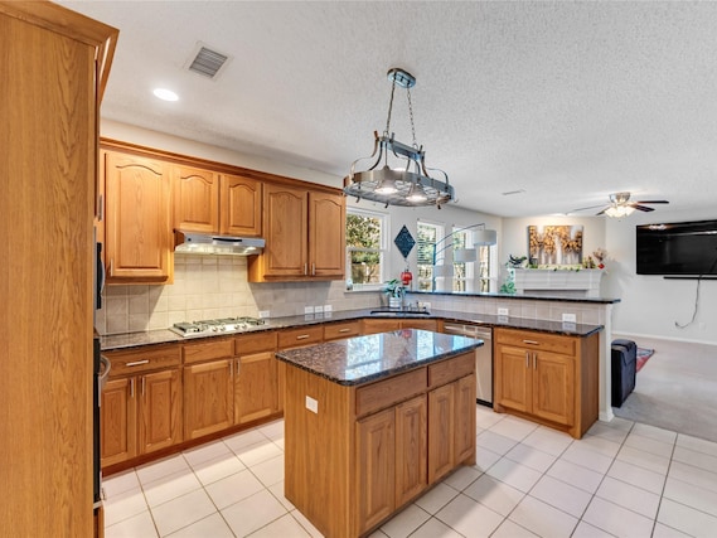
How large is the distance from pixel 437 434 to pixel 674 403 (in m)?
3.12

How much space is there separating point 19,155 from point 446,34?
180cm

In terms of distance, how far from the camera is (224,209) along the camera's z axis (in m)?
3.30

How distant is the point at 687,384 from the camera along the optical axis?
4.11 metres

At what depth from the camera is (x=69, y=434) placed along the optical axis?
1152 mm

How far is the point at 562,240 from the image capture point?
7.55m

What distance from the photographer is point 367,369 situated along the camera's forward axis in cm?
186

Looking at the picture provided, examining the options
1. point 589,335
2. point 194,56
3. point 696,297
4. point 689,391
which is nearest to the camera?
point 194,56

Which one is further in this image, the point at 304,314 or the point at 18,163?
the point at 304,314

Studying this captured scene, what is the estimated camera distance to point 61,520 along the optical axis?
114cm

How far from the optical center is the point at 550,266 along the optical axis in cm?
745

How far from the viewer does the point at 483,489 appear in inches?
89.0

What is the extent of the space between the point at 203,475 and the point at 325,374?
1.49 meters

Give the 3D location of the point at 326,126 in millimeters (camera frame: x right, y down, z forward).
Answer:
(-253, -1177, 2937)

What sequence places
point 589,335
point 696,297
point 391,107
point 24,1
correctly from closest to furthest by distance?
point 24,1, point 391,107, point 589,335, point 696,297

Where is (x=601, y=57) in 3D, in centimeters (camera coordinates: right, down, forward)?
(135, -117, 189)

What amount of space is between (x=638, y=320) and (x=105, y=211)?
29.2ft

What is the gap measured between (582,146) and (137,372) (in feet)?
13.9

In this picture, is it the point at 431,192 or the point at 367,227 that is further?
the point at 367,227

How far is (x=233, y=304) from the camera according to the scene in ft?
12.0

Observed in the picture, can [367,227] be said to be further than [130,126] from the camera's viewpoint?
Yes

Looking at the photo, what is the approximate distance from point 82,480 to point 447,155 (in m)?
3.54

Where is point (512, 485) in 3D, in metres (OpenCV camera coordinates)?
(1.02, 1.44, 2.29)
